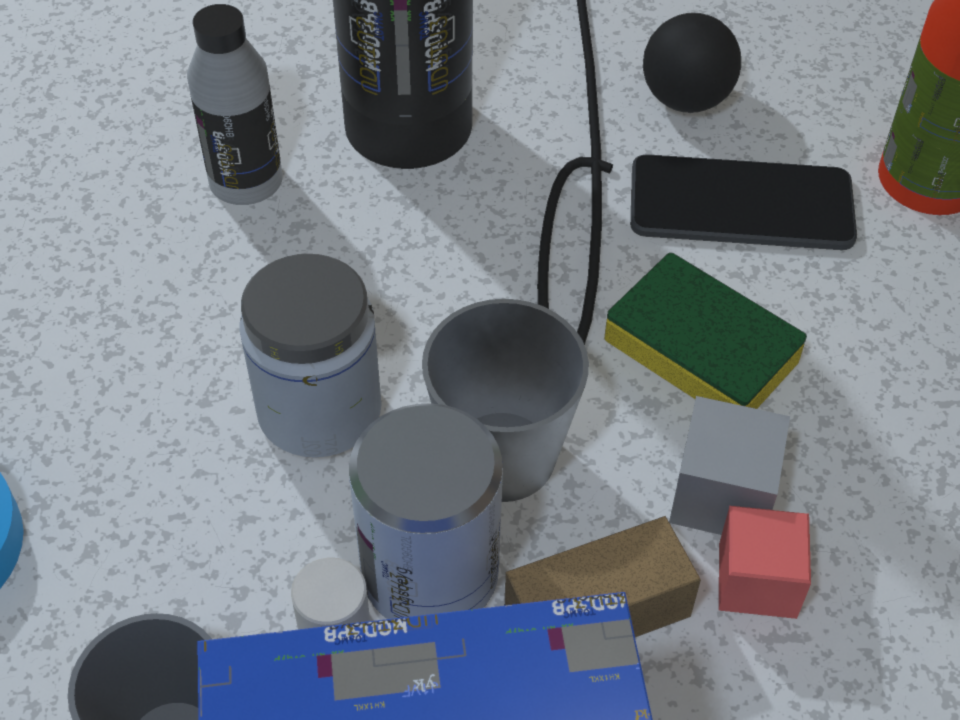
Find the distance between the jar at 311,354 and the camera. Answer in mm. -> 735 mm
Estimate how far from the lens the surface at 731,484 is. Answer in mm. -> 744 mm
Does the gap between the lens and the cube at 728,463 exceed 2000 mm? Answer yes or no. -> no
